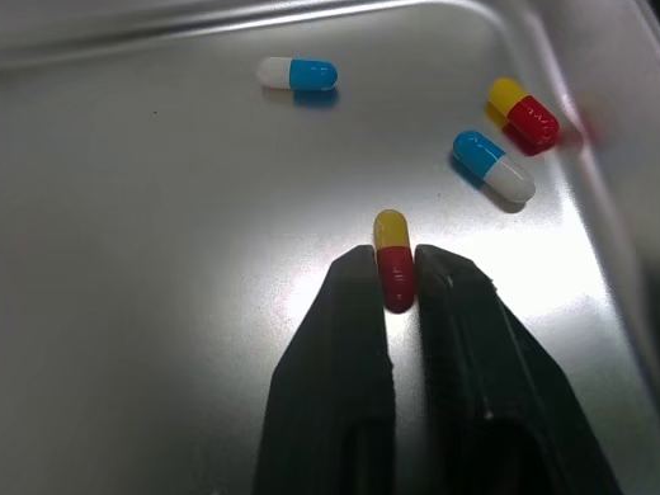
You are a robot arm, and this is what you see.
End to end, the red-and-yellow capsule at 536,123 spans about 19 mm.
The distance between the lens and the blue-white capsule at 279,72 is 118 mm.
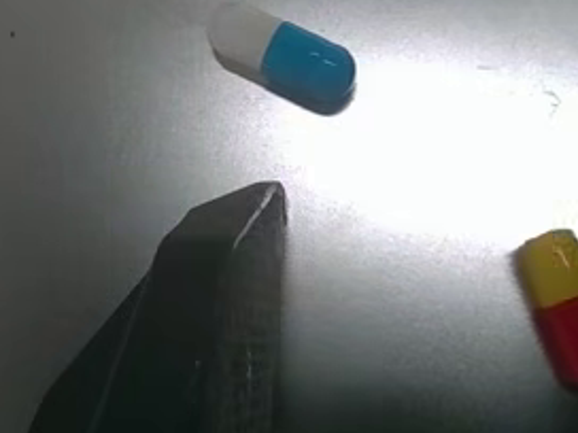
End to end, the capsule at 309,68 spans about 21 mm.
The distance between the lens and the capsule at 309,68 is 102 mm.
